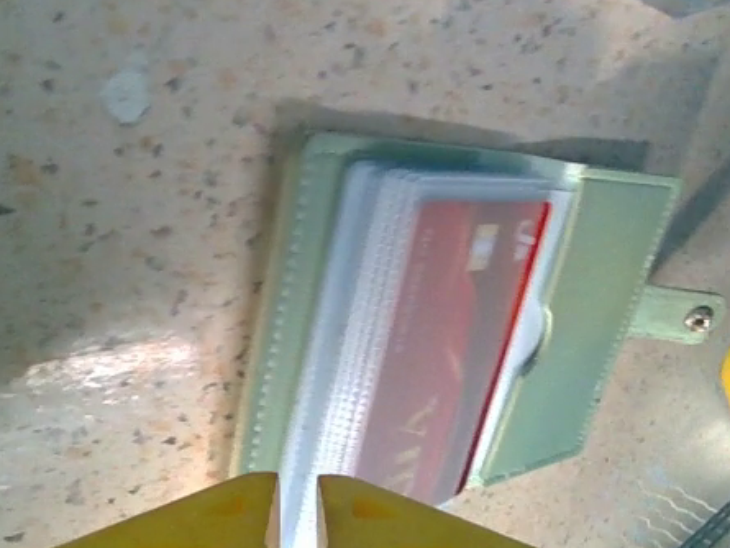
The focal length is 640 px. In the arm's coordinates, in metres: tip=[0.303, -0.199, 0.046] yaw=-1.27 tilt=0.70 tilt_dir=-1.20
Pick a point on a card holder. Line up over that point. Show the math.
Card holder: pixel (617, 307)
Spot straight below the gripper: (169, 393)
Error right in the image ~ 0.162 m
Error up in the image ~ -0.031 m (measured in the arm's xy plane; from this camera angle, the point appears above the landing spot)
Image right, in the arm's axes = (cos(yaw), sin(yaw)) = (cos(-1.27), sin(-1.27)) = (0.296, -0.955)
Image up, in the arm's axes = (-sin(yaw), cos(yaw)) = (0.955, 0.296)
Move = error right * image right + error up * image up = 0.162 * (0.296, -0.955) + (-0.031) * (0.955, 0.296) = (0.018, -0.164) m
Target = tip + move = (0.303, -0.199) + (0.018, -0.164) = (0.321, -0.363) m
Length of the move = sqrt(0.018**2 + (-0.164)**2) = 0.165 m
Lined up to begin with (within 0.02 m)? 0.165 >= 0.02, so no
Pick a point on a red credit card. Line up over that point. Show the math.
Red credit card: pixel (453, 325)
Spot straight below the gripper: (169, 393)
Error right in the image ~ 0.067 m
Error up in the image ~ -0.003 m
Image right, in the arm's axes = (cos(yaw), sin(yaw)) = (cos(-1.27), sin(-1.27)) = (0.296, -0.955)
Image up, in the arm's axes = (-sin(yaw), cos(yaw)) = (0.955, 0.296)
Move = error right * image right + error up * image up = 0.067 * (0.296, -0.955) + (-0.003) * (0.955, 0.296) = (0.017, -0.065) m
Target = tip + move = (0.303, -0.199) + (0.017, -0.065) = (0.320, -0.264) m
Length of the move = sqrt(0.017**2 + (-0.065)**2) = 0.067 m
Lined up to begin with (within 0.02 m)? 0.067 >= 0.02, so no
